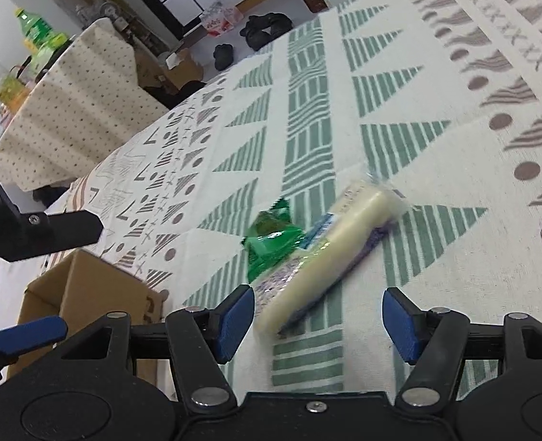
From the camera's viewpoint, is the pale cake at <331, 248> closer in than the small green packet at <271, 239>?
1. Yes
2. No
1.

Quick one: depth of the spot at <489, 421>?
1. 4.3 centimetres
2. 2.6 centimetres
1.

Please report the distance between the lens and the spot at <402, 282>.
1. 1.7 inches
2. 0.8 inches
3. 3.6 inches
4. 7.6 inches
4.

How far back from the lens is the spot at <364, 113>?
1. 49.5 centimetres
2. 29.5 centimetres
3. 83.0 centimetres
2.

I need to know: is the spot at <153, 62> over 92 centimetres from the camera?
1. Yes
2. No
1.

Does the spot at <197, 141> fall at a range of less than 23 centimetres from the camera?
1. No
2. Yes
1.

